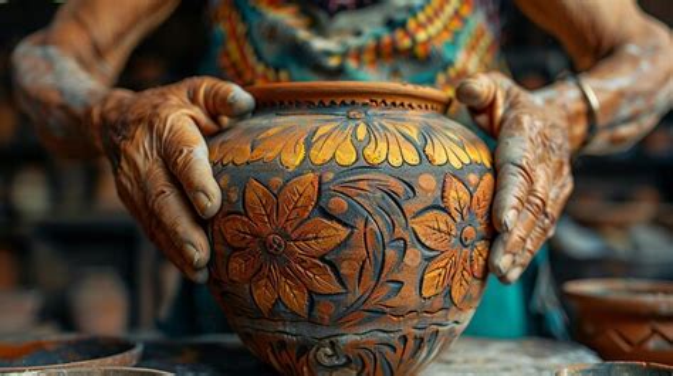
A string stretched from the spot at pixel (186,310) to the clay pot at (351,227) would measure 47 cm.
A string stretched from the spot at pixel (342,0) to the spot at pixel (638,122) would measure 33 cm.
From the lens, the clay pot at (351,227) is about 107 cm away.
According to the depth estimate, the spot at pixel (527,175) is 115 cm from the camera.
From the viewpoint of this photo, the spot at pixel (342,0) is 136 cm away.
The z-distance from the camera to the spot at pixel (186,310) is 150 cm.
